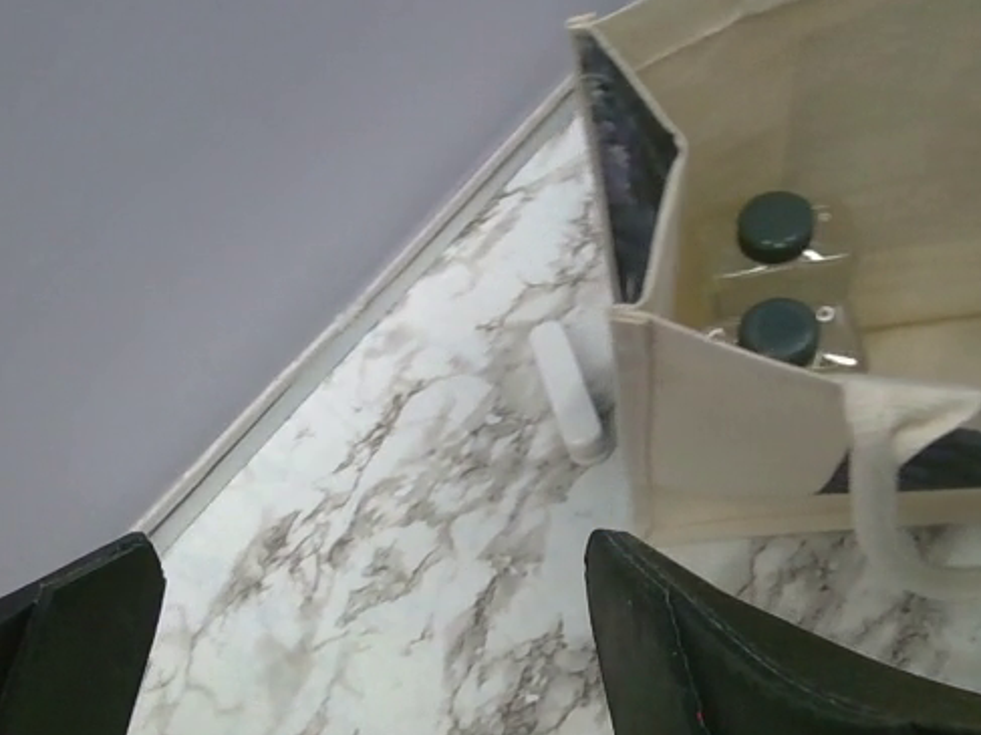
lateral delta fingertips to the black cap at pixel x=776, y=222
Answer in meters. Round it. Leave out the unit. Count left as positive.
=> -0.19
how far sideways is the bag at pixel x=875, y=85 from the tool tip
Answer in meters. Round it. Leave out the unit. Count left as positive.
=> -0.23
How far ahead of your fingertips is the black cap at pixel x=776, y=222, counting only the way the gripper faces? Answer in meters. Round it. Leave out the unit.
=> 0.25
